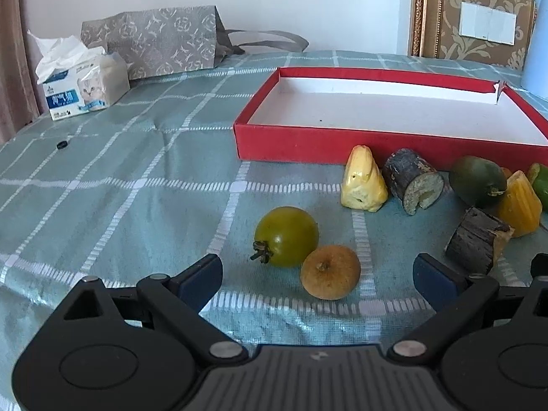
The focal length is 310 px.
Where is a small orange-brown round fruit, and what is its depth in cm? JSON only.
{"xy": [332, 271], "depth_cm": 14.5}
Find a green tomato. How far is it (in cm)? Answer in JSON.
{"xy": [285, 235], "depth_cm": 15.7}
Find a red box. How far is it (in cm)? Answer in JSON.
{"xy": [306, 114], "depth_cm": 34.2}
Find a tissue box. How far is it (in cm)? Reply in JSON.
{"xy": [95, 84], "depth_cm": 36.8}
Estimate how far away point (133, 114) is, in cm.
37.0
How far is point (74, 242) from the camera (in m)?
0.18
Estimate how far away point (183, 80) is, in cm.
48.3
